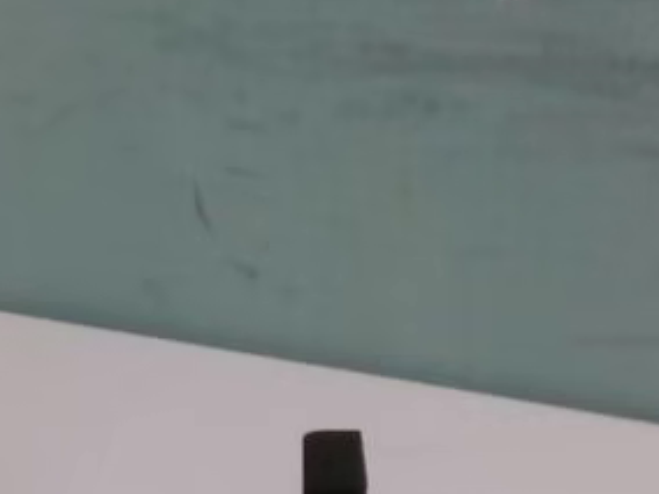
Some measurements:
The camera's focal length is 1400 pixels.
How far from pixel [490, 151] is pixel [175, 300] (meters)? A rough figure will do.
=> I get 0.13 meters.
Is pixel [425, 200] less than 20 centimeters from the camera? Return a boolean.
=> False
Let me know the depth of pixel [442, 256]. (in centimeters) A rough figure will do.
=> Maybe 41 centimeters.
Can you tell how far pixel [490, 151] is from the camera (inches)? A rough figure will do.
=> Close to 15 inches.
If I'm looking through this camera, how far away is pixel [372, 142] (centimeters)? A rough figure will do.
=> Roughly 41 centimeters.
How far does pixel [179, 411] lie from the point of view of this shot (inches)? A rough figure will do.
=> Roughly 16 inches.
